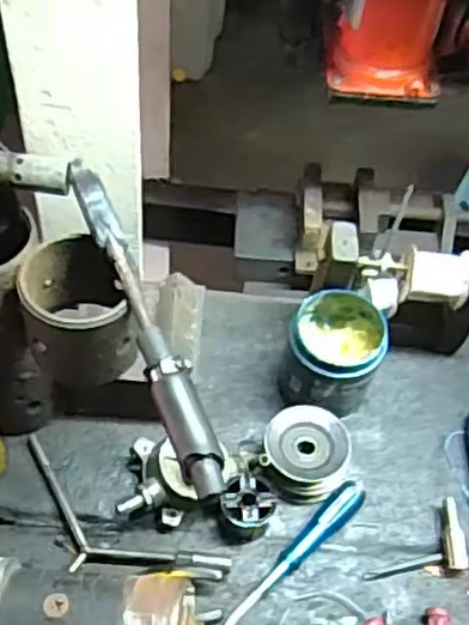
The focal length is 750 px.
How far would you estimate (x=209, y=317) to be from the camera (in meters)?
0.846

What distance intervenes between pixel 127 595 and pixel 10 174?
0.321m

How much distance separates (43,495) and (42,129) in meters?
0.400

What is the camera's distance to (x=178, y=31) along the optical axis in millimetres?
2356

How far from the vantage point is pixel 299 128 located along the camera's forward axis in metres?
2.527

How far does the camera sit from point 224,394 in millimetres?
790

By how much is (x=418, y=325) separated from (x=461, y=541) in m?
0.243

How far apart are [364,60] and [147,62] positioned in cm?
35.2

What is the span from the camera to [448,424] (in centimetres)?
77.4

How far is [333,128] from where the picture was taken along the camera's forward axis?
2.490 meters

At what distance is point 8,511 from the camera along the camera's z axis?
67.2cm

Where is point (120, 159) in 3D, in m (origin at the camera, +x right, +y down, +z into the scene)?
(-0.129, -0.161, 0.882)

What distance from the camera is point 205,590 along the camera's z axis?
2.131 ft

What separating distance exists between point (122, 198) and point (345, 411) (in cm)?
36.9

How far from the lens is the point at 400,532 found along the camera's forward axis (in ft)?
2.289

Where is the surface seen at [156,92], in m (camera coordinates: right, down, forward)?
(-0.115, -0.300, 1.152)

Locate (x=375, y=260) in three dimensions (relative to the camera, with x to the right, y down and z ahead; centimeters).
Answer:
(13.2, -4.3, 74.0)
